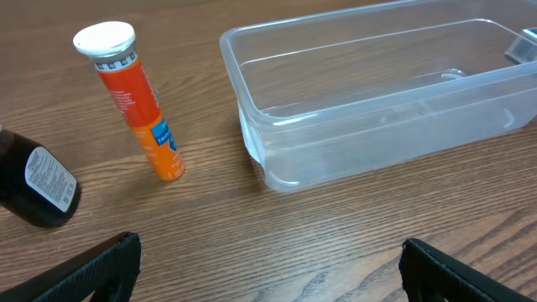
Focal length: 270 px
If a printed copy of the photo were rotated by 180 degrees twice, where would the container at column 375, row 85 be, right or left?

Right.

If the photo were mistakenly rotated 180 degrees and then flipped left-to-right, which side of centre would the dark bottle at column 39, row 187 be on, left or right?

Left.

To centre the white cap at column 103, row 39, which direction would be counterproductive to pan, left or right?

Right.

